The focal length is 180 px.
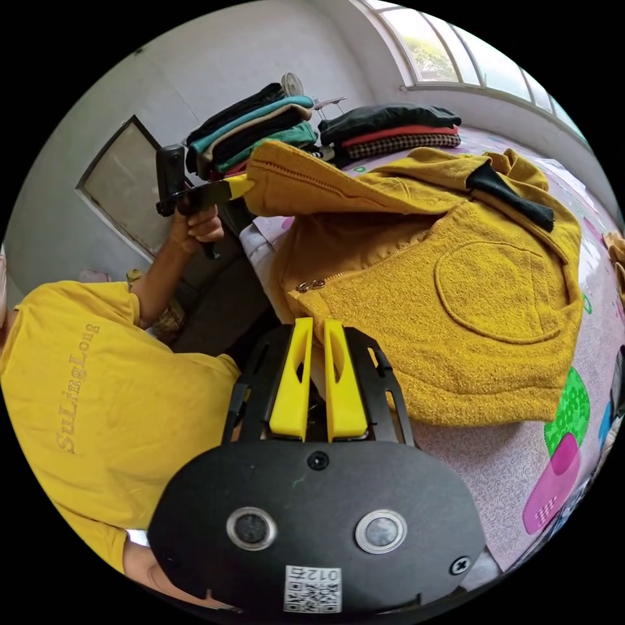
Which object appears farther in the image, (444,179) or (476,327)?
(444,179)

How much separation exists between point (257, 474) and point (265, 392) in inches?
1.33

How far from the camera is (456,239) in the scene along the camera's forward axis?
0.210 metres

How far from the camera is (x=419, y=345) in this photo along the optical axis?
16.4 centimetres

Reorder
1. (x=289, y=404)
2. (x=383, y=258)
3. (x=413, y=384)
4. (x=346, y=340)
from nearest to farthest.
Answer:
(x=289, y=404) < (x=346, y=340) < (x=413, y=384) < (x=383, y=258)

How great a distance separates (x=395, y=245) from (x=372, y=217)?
0.074 meters

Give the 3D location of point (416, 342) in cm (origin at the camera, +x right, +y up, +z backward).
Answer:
(10.7, -2.6, -16.7)

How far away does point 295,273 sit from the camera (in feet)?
0.868

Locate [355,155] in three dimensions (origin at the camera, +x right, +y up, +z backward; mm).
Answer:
(170, 639, -539)

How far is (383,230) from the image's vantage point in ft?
0.841

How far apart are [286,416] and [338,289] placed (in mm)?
182

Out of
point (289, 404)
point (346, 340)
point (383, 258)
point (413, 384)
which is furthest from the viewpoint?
point (383, 258)

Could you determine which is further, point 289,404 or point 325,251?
point 325,251

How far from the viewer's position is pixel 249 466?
0.041 meters

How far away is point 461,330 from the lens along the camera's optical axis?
15.6cm

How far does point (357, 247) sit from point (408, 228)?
0.307 ft

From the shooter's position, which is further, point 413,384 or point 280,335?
point 413,384

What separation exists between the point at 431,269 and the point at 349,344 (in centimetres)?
18.8

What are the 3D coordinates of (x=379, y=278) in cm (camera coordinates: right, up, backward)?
(8.5, 4.9, -21.8)

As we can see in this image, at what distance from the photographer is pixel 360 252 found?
0.814 ft

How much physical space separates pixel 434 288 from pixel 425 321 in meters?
0.048

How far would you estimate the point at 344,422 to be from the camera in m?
0.060

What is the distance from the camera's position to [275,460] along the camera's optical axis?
0.143 ft
